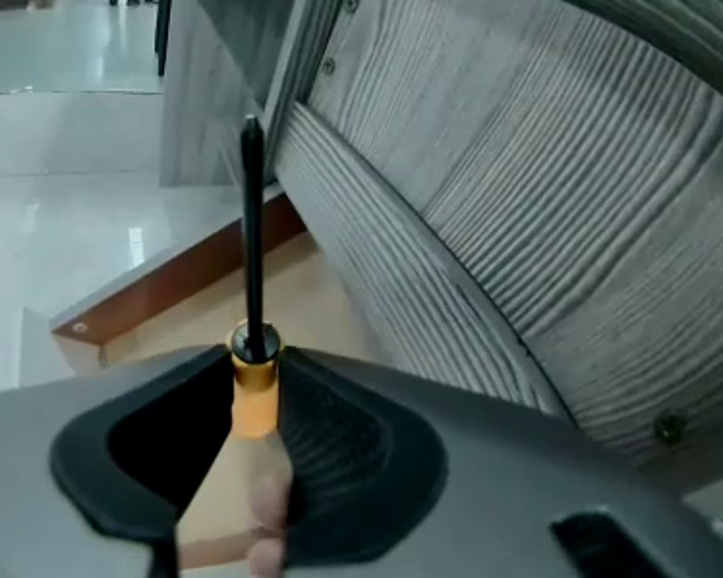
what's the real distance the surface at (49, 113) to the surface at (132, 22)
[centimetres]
133.1

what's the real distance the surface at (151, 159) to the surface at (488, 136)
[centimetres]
98.2

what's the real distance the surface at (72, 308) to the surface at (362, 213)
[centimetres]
22.2

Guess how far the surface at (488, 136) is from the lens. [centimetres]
8.2

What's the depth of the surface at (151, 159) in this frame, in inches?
27.1

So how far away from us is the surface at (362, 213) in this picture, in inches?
4.8

